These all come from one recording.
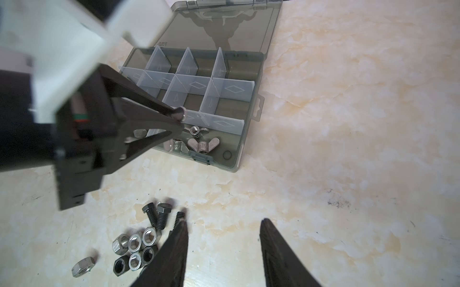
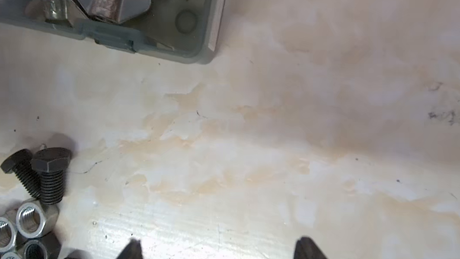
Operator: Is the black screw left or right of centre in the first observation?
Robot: left
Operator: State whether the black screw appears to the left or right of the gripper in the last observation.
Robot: left
